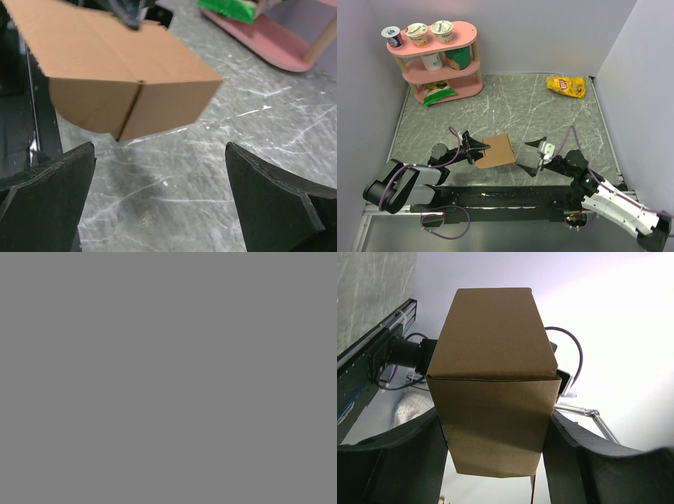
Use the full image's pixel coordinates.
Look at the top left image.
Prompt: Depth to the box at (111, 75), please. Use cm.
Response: Somewhere near 13.9 cm.

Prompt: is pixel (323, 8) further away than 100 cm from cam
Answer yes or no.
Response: No

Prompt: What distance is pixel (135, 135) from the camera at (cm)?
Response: 18.7 cm or so.

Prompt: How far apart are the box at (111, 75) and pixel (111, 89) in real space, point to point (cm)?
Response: About 0.9 cm.

